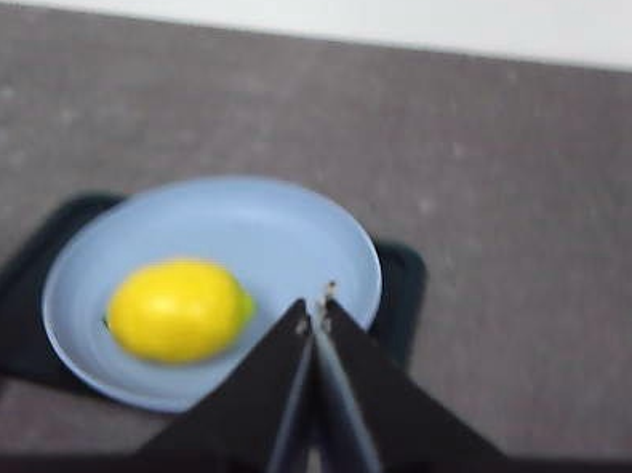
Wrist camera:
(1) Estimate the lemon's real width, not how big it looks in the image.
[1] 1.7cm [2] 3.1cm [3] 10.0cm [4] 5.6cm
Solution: 4
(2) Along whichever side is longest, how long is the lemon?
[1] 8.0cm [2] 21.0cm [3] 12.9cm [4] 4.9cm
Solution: 1
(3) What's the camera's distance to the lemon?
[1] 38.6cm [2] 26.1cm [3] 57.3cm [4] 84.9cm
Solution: 1
